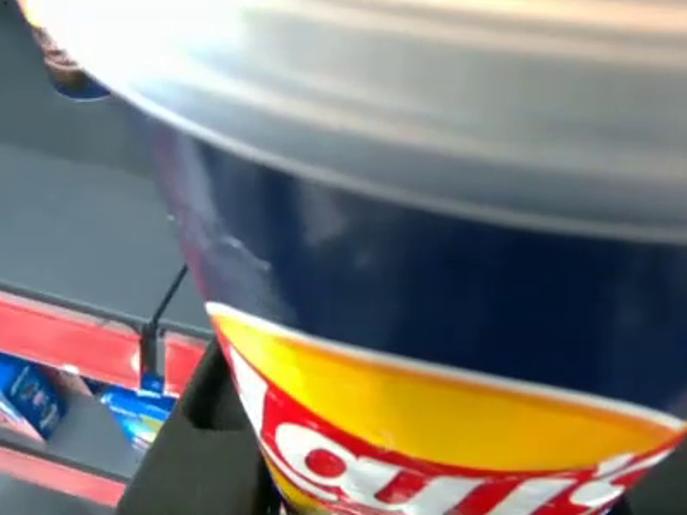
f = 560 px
I want to know how far the spot at column 66, row 135 is from the camera. A rough figure will do.
506 millimetres.
How much is the distance from the spot at column 12, row 90 to the spot at column 66, row 135? A rough figure will do.
98 millimetres.
Less than 300 millimetres between the lens and the spot at column 135, row 335?
No.
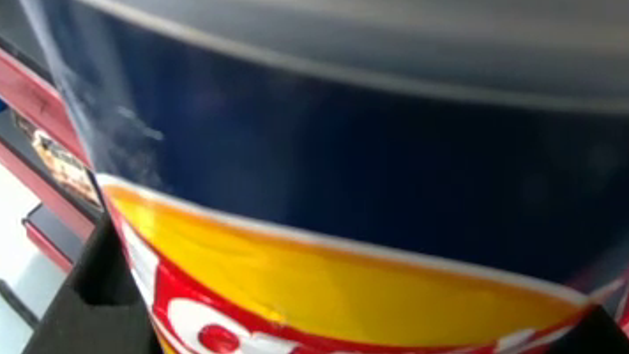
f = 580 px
I want to know how far the spot at column 39, row 103 is from the camera. A rough figure will do.
434 millimetres.
How much is the distance from the spot at column 23, row 223 to the spot at column 32, row 234? A rough figure will do.
43 millimetres.
Less than 2000 millimetres between the lens and the spot at column 23, row 223?
Yes.
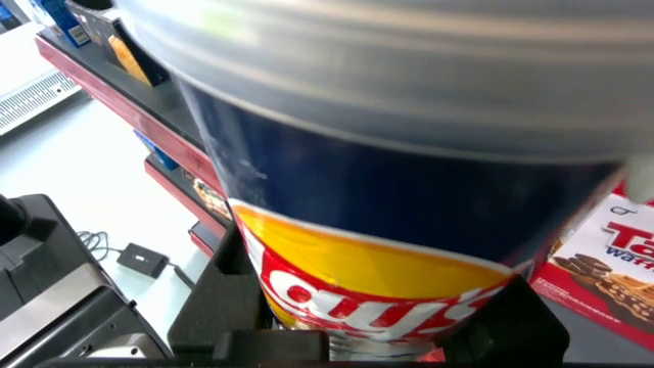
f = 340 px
I want to know how far the spot at column 122, row 303 is from the camera. A rough figure will do.
441 millimetres.
How much is the distance from the spot at column 112, row 29 to the spot at column 166, row 249? A rough figure will do.
1166 millimetres.
Less than 3000 millimetres between the lens and the spot at column 169, row 244?
Yes.
